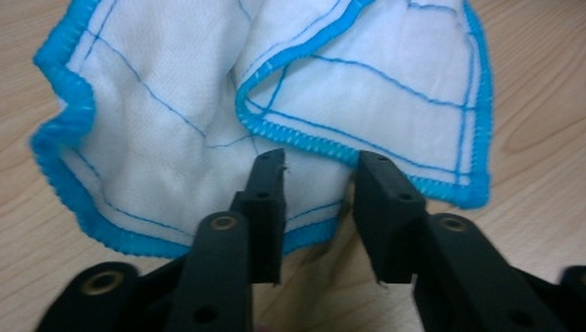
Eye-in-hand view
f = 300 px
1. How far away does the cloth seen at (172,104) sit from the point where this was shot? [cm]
10.0 cm
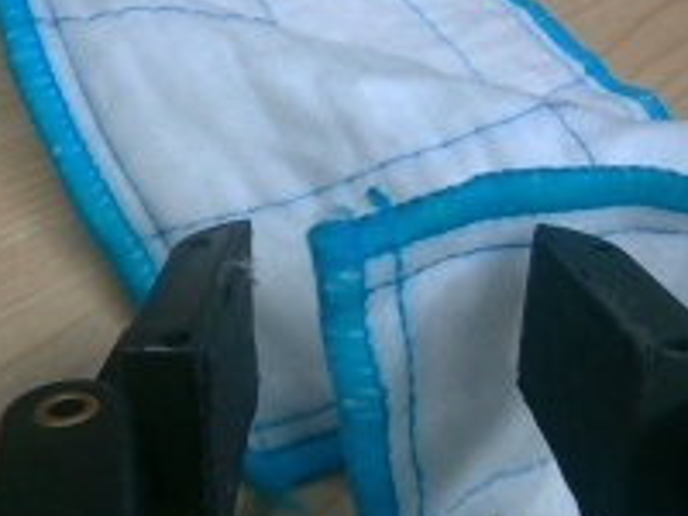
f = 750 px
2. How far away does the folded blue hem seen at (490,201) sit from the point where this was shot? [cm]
10.8 cm
